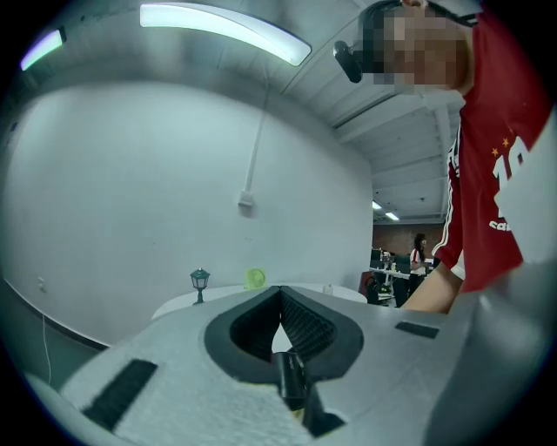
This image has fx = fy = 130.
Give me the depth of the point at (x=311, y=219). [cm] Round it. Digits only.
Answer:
115
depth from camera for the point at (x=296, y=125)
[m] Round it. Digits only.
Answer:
1.13
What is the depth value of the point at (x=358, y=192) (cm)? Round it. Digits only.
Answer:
162
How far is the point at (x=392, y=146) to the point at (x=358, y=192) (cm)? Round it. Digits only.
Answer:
103
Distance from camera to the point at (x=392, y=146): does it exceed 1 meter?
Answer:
yes
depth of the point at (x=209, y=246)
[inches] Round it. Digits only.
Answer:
29
